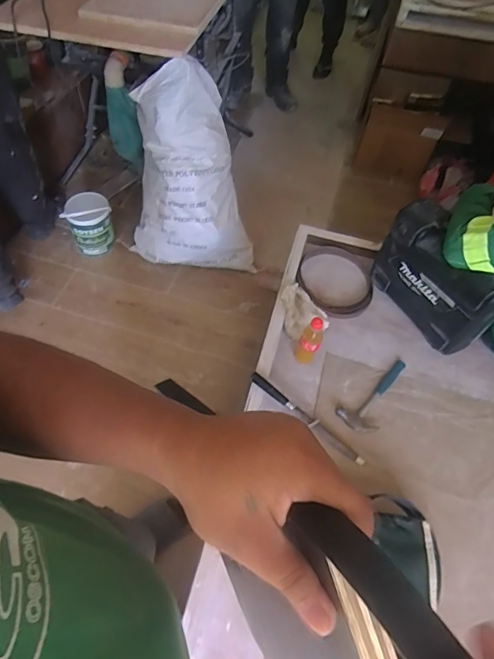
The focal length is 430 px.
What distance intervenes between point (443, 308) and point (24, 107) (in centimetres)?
172.0

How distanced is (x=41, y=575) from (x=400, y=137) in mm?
2148

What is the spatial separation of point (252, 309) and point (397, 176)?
1.00 metres

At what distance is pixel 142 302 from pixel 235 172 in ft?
2.55

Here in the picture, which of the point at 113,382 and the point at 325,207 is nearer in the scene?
the point at 113,382

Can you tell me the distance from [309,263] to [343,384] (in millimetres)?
408

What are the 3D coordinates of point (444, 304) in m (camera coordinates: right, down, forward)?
(0.490, -0.067, 1.114)

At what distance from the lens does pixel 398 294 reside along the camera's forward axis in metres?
1.24

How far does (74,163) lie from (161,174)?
674 mm

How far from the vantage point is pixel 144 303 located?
1674mm

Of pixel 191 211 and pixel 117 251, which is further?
pixel 117 251

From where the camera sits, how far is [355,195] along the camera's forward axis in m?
2.09

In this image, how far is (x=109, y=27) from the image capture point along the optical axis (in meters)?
1.04

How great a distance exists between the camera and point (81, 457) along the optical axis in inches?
12.38

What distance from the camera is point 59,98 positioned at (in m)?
1.73

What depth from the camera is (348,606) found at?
9.39 inches

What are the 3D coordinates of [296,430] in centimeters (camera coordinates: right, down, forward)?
(2.8, 5.7, 25.9)

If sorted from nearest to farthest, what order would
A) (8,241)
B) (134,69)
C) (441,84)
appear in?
(134,69)
(8,241)
(441,84)

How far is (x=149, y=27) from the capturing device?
104.1cm

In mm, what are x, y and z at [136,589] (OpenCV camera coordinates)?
(-79, 182, 322)

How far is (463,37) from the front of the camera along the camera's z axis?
4.842ft

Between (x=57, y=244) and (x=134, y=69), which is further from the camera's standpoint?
(x=57, y=244)

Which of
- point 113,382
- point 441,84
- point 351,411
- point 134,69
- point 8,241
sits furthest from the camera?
point 441,84
